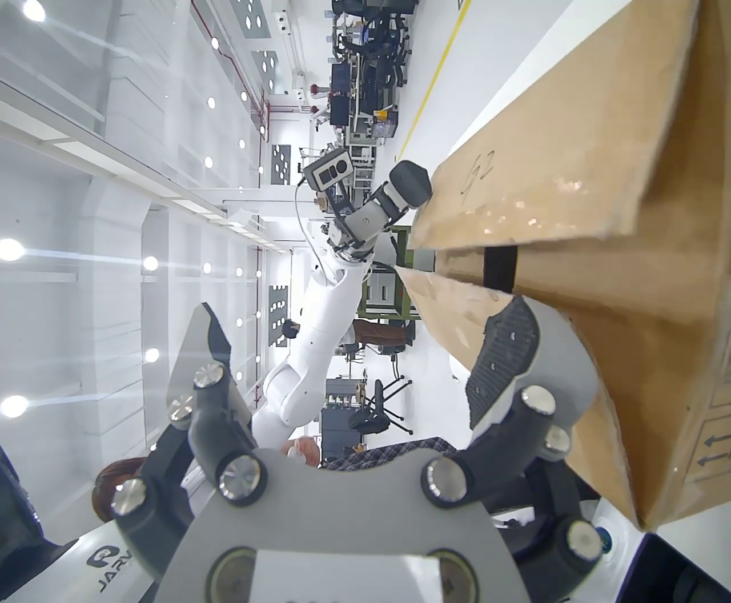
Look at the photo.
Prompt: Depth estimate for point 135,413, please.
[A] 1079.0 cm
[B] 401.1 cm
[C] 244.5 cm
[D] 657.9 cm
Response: [B]

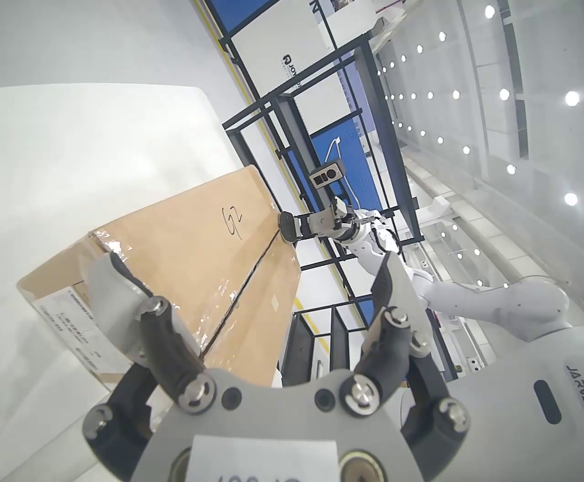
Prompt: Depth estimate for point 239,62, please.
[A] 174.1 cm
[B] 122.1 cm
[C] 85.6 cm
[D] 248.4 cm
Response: [D]

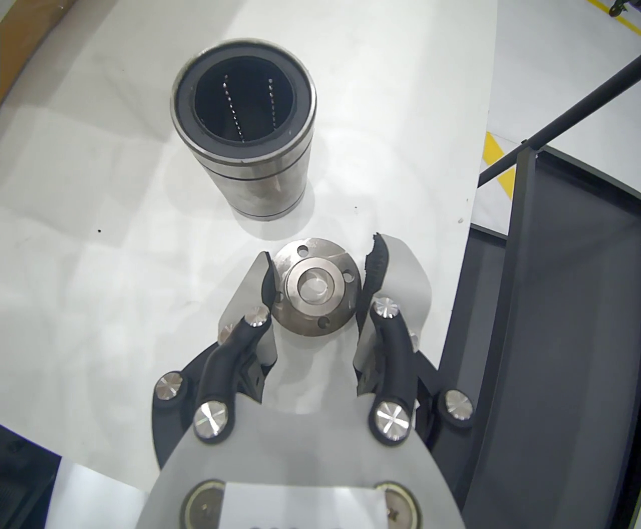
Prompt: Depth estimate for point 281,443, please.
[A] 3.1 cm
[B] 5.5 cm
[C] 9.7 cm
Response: [B]

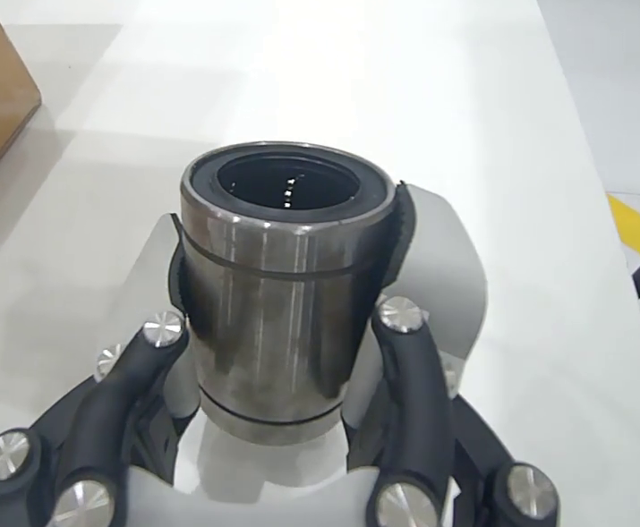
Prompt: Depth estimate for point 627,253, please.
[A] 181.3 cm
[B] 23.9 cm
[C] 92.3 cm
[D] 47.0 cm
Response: [C]

